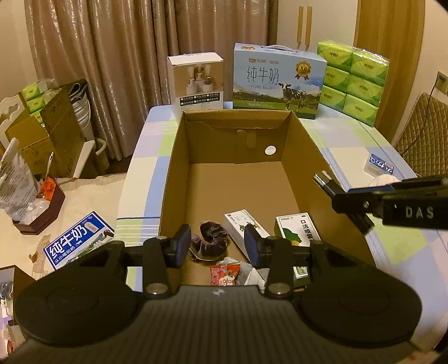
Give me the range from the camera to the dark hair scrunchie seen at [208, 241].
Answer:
29.0 centimeters
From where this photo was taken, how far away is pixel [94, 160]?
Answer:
122.5 centimeters
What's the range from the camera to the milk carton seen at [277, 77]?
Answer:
53.5 centimeters
